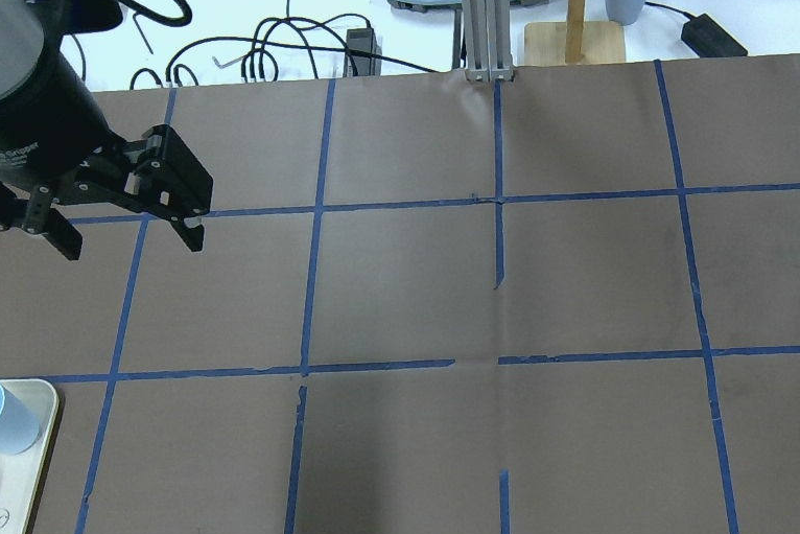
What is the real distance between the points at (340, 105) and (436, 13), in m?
0.29
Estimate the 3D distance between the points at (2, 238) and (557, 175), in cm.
75.9
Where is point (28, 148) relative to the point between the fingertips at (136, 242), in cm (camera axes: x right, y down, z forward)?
1.0, -2.6, -14.3
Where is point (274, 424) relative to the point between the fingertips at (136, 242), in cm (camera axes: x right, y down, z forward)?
0.6, 15.8, 32.9
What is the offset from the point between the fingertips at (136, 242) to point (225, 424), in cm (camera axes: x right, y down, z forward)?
-5.3, 15.8, 33.2
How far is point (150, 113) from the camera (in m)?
1.09
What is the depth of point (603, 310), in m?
0.90
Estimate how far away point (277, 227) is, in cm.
98.8
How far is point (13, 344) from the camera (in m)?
0.94
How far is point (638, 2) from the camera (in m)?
1.17
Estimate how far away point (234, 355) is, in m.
0.91
